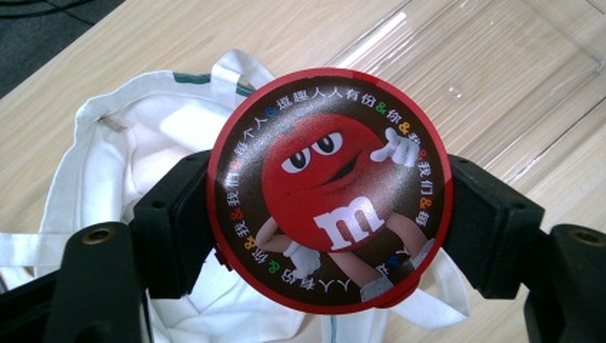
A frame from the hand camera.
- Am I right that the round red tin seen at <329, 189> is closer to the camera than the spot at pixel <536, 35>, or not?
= yep
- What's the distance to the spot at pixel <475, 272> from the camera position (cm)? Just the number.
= 7.7
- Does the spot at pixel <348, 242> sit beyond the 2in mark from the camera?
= yep
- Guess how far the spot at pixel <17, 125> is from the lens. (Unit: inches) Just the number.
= 14.2
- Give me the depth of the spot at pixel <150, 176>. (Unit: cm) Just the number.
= 30.1
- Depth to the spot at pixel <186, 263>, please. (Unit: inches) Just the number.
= 2.9
